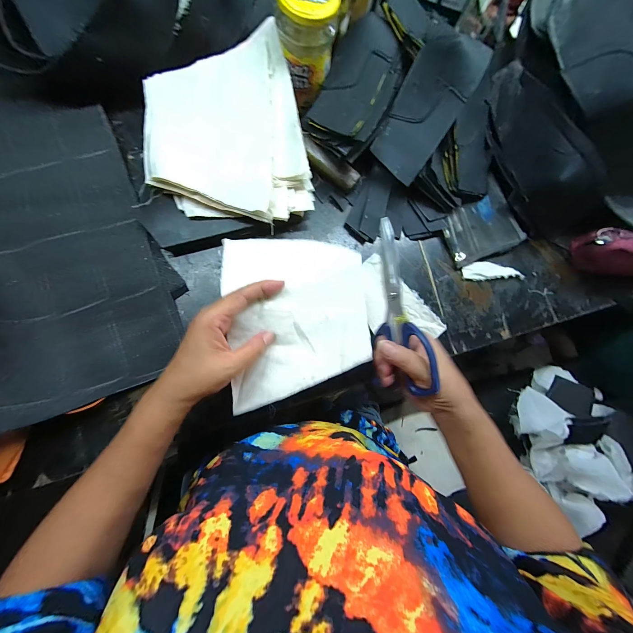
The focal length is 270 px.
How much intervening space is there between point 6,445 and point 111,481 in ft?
0.61

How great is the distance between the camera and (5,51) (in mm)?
329

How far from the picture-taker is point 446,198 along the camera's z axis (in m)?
0.39

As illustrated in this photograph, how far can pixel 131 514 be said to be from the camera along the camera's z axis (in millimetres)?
265

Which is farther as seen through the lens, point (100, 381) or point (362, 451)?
point (100, 381)

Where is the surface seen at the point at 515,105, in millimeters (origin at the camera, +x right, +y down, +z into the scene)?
(291, -309, 391)

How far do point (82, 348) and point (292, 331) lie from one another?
0.26m

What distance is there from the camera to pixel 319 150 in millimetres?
390

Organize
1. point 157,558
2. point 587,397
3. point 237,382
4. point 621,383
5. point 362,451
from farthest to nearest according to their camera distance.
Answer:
point 621,383, point 587,397, point 237,382, point 362,451, point 157,558

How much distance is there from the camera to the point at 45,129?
14.48 inches

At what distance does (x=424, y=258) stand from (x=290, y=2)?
13.80 inches

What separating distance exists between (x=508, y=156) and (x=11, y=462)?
0.78 m

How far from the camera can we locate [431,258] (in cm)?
42.1

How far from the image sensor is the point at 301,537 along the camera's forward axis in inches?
7.68

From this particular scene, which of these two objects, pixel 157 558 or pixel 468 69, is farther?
pixel 468 69

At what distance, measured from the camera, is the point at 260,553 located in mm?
187

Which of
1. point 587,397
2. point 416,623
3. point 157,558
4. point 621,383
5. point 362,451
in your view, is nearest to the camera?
point 416,623

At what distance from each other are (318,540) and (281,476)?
0.07m

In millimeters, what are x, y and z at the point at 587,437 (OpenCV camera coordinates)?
(541, 242, 535)

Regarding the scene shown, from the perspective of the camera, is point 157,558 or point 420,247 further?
point 420,247

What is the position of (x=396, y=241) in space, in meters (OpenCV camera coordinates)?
(0.124, -0.117, 0.415)

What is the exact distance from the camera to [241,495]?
0.816 feet

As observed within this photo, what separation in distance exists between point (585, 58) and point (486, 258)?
249 millimetres
